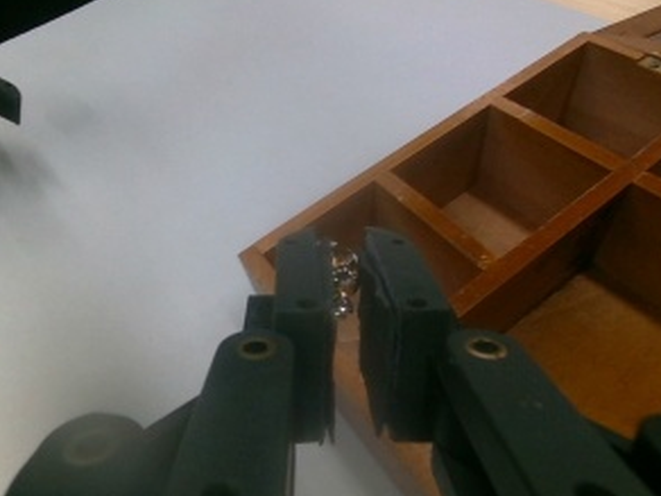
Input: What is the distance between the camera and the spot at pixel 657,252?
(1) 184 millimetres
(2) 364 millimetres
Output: (1)
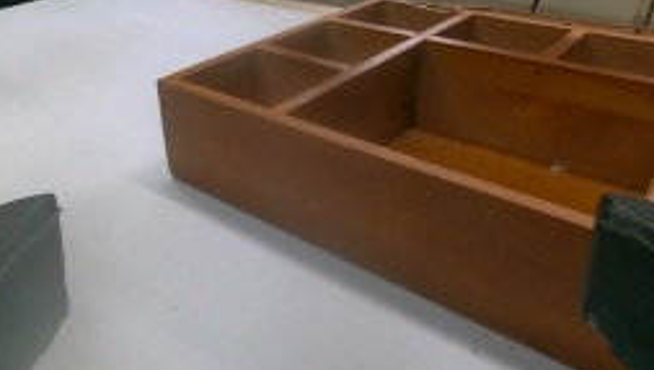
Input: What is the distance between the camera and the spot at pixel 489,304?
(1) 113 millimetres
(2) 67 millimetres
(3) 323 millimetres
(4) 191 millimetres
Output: (4)
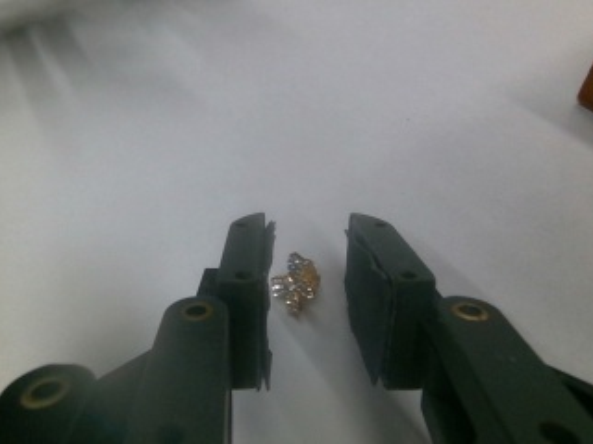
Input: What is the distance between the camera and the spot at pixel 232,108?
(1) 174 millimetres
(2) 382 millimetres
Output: (1)
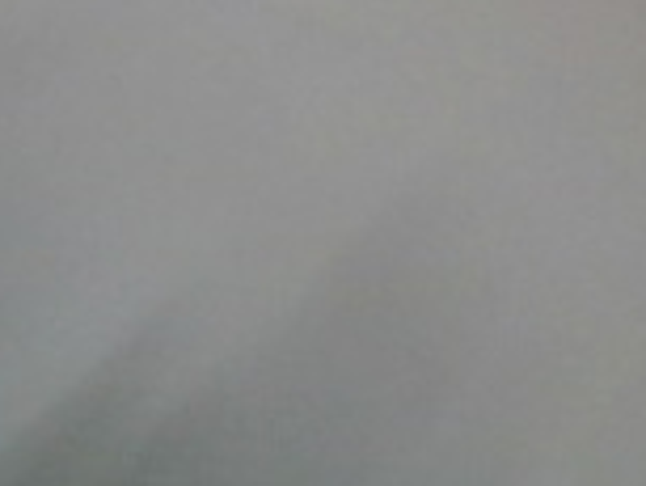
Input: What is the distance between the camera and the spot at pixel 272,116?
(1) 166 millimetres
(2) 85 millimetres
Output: (1)
